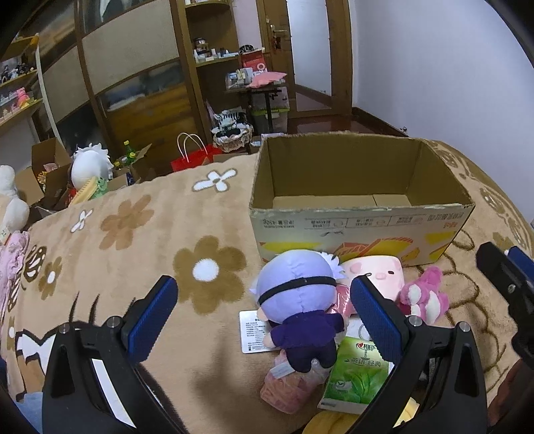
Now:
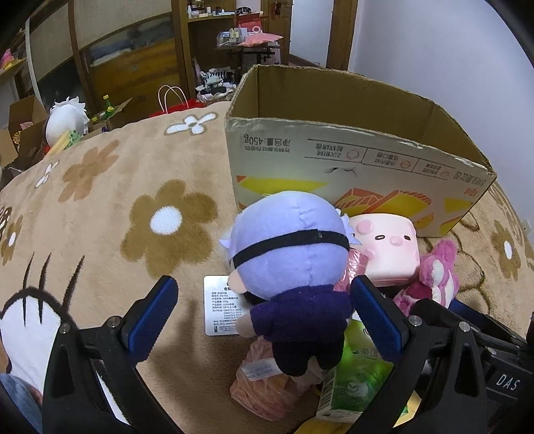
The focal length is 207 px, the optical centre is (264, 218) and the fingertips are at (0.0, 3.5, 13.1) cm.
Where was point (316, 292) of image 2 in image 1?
[308, 315]
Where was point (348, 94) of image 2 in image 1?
[345, 151]
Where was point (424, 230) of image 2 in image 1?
[414, 260]
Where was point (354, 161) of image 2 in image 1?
[340, 227]
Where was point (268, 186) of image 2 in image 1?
[281, 247]
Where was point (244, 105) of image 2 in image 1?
[261, 189]
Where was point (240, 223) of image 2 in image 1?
[261, 276]
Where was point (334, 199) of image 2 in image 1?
[332, 250]
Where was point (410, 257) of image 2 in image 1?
[392, 286]
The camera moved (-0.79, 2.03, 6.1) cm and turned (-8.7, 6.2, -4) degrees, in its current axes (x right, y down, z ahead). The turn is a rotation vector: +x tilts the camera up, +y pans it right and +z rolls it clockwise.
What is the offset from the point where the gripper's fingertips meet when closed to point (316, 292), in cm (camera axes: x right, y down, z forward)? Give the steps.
Match in image 1: (308, 315)
Lens distortion: too large to triangulate
Estimated depth ≈ 9.1 cm
Right of the camera ≈ 2.4 cm
Down from the camera ≈ 3.5 cm
Offset = (right, down, depth) - fingertips = (2.4, 3.5, 9.1) - (0.0, 3.5, 13.1) = (2.4, 0.0, -4.0) cm
If I closed now, would that point be between the fingertips? maybe
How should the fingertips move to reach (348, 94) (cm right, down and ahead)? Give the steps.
Match in image 1: (345, 151)
Lens distortion: too large to triangulate
Estimated depth ≈ 19.8 cm
Right of the camera ≈ 10.1 cm
Down from the camera ≈ -14.7 cm
Offset = (right, down, depth) - fingertips = (10.1, -14.7, 19.8) - (0.0, 3.5, 13.1) = (10.1, -18.2, 6.7) cm
If I closed now, would that point be between the fingertips? no
